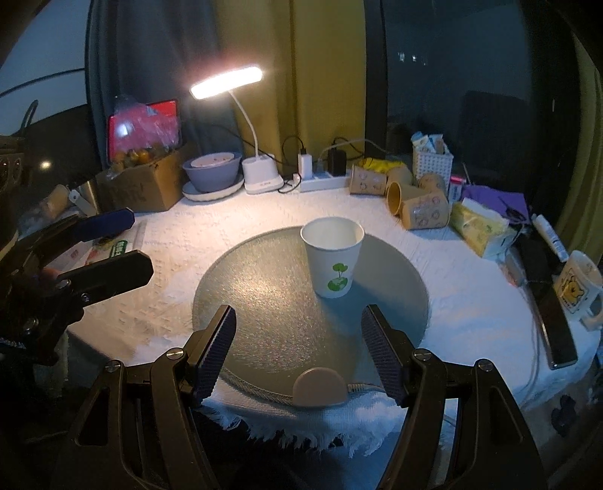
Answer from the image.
the white paper cup @ (334,239) how wide
5.9 cm
Depth of the desk lamp @ (260,172) from the viewer?
59.4 cm
What would a ruler say the white paper cup @ (334,239) is, lengthwise?
9.7 cm
Not the pixel distance, the real one: how far is the white paper cup @ (334,239) from the desk lamp @ (260,172)?
38.7 cm
Tell me the distance from the camera to the white basket @ (426,162).
47.7 cm
between the grey bowl @ (212,177) and the white paper cup @ (334,239) which is further from camera
The grey bowl
